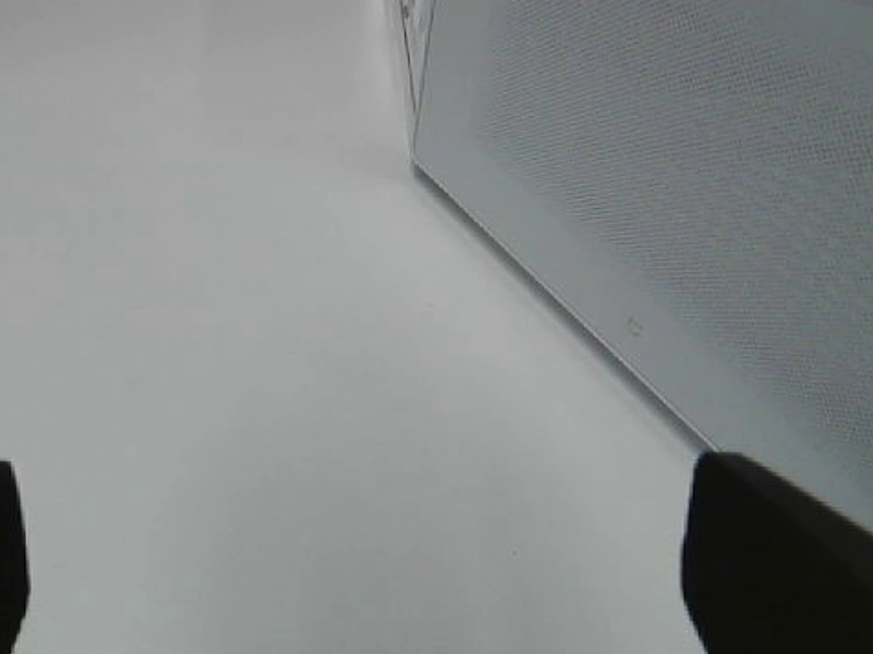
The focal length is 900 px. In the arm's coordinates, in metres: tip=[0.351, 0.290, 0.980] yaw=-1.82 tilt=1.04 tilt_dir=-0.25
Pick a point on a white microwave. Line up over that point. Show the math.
White microwave: pixel (680, 85)
Going straight down, the gripper lands: below the image
Gap right in the image ≈ 0.131 m
Gap up in the image ≈ 0.232 m
Image right, in the arm's axes = (cos(yaw), sin(yaw)) = (cos(-1.82), sin(-1.82)) = (-0.247, -0.969)
Image up, in the arm's axes = (-sin(yaw), cos(yaw)) = (0.969, -0.247)
Move = gap right × image right + gap up × image up = 0.131 × (-0.247, -0.969) + 0.232 × (0.969, -0.247) = (0.192, -0.184) m
Goal = tip + move = (0.351, 0.290) + (0.192, -0.184) = (0.543, 0.106) m
Distance to move = √(0.192² + (-0.184)²) = 0.266 m
Lined up before moving (within 0.02 m)? 0.266 ≥ 0.02, so no
